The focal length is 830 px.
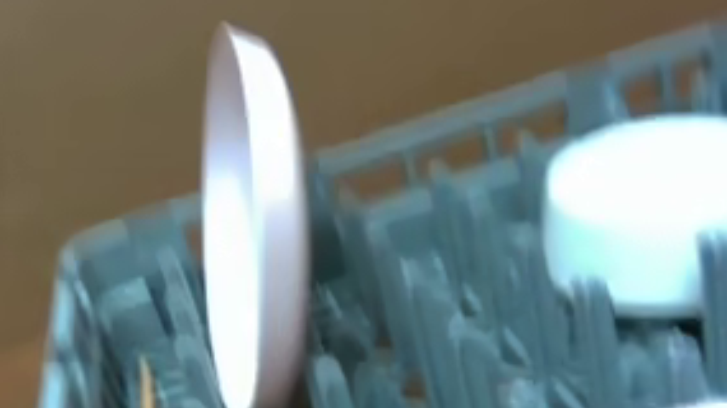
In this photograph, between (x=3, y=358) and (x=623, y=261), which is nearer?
(x=623, y=261)

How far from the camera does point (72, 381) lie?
1.150 feet

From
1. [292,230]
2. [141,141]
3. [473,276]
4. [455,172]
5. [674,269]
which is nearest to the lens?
[292,230]

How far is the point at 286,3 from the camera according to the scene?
57.1cm

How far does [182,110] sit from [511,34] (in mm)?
236

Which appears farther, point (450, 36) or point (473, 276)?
point (450, 36)

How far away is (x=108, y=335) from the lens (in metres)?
0.485

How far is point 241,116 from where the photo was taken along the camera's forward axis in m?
0.413

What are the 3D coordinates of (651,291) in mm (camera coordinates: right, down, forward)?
(121, 39, 385)

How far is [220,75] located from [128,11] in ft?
0.568

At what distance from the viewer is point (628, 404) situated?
14.20 inches

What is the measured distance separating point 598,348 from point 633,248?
5.3 centimetres

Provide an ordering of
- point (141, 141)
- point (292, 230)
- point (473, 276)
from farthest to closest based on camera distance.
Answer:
point (141, 141) → point (473, 276) → point (292, 230)

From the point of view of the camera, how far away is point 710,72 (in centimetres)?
56.1

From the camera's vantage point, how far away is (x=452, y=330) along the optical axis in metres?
0.355

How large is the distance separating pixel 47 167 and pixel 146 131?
0.256 feet

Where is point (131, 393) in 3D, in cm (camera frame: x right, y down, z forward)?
(-13.6, 11.2, 46.7)

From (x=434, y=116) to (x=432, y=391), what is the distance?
277 mm

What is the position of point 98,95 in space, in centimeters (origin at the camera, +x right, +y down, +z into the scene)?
(-18.7, -7.7, 56.5)

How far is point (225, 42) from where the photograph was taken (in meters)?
0.391

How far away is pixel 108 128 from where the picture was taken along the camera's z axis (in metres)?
0.574

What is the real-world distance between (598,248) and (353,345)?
0.135 meters

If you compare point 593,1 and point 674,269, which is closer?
point 674,269
